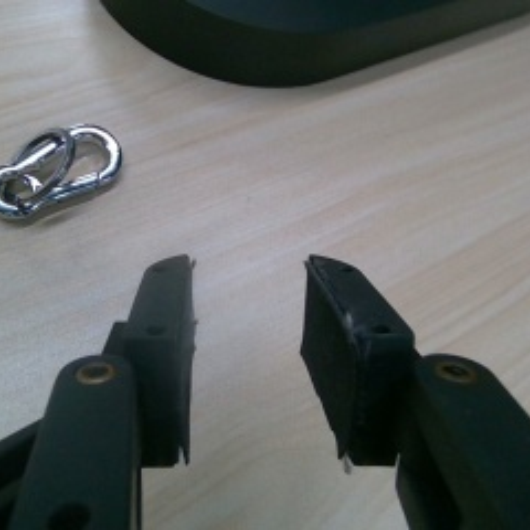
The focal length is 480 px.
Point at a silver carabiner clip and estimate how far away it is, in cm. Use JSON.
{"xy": [32, 193], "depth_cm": 15.9}
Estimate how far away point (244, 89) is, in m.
0.20
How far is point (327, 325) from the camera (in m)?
0.09
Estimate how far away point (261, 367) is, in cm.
15.5
